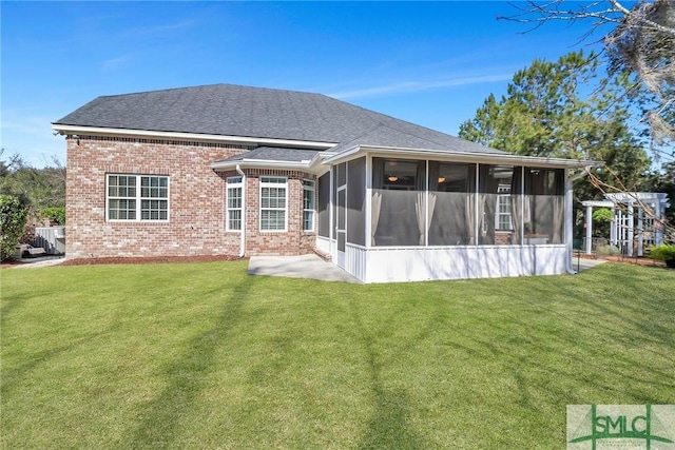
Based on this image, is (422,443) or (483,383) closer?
(422,443)

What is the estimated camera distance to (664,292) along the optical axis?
8.05 metres

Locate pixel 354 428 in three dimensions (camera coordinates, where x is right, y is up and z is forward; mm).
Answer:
(137, -1606, 2836)

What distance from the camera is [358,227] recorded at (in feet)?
29.0

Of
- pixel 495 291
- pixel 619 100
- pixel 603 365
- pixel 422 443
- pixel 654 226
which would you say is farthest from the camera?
pixel 495 291

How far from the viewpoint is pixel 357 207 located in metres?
8.85

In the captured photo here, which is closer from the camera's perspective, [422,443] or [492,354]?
[422,443]

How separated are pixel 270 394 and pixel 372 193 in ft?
18.8

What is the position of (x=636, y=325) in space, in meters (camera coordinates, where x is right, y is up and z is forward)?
(4.68, -1.57, 5.62)

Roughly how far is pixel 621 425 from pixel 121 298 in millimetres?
7545

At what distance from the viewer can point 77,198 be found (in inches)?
500

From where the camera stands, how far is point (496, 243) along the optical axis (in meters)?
9.58

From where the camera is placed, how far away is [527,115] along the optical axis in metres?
20.8

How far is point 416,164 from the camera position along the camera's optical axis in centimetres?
876

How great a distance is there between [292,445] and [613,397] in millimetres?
2940

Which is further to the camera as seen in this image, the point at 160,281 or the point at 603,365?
the point at 160,281

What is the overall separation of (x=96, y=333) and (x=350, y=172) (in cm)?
644

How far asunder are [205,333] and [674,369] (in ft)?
18.5

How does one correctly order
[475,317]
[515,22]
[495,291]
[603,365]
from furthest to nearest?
[495,291]
[475,317]
[603,365]
[515,22]

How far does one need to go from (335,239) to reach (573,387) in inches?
310

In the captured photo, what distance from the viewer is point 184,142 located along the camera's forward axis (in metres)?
13.5

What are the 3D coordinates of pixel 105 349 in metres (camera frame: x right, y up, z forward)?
(-2.85, -1.53, 4.43)

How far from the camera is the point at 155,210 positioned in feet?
43.9
